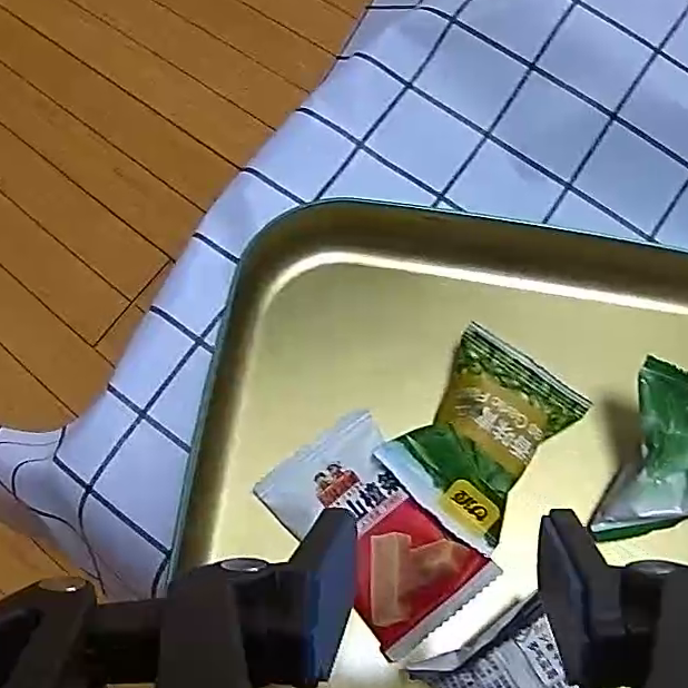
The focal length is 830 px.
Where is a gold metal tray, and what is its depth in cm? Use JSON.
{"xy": [353, 300], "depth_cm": 31.7}
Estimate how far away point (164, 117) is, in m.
0.69
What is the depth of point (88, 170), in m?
0.66
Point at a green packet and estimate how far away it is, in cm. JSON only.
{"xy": [501, 405], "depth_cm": 28.5}
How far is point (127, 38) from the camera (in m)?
0.72
